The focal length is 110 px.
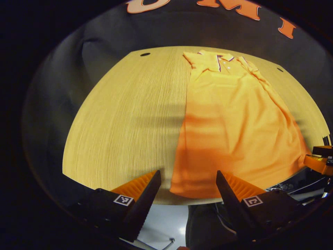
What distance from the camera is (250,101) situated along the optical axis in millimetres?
222

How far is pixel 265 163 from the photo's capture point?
5.36 inches

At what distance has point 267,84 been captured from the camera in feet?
0.80

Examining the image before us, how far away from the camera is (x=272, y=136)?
159 mm

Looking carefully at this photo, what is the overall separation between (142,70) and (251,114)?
0.40 metres

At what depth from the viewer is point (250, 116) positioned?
0.20 metres

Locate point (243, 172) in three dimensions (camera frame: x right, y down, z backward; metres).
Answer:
(0.132, 0.097, -0.143)

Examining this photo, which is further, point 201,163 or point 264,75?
point 264,75

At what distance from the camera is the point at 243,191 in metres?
0.07

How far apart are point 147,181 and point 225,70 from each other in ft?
1.39

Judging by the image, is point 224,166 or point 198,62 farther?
point 198,62

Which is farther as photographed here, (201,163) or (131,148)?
(131,148)

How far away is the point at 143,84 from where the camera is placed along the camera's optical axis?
0.32 m

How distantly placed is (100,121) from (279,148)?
17.66 inches

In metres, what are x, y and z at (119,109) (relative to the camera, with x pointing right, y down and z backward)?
(-0.127, -0.045, -0.277)

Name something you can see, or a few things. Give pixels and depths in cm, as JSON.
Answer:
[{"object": "orange polo shirt", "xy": [234, 121], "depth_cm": 20.3}, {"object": "wooden table", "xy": [123, 121], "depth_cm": 25.4}]

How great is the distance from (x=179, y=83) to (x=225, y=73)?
167 millimetres

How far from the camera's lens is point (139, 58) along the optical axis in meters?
0.47
